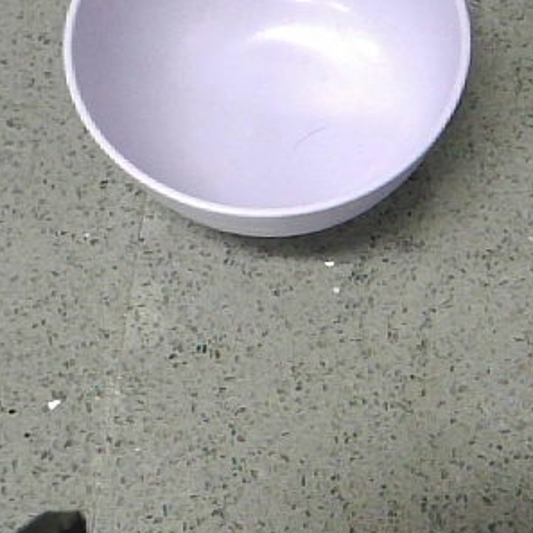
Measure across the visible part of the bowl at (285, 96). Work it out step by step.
Actual size ≈ 12.4 cm
Opposite edges: (70, 96), (462, 96)
Apparent size = 462 - 70 = 392 px
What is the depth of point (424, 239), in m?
0.332
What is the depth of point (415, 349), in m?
0.318
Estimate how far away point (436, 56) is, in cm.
30.7
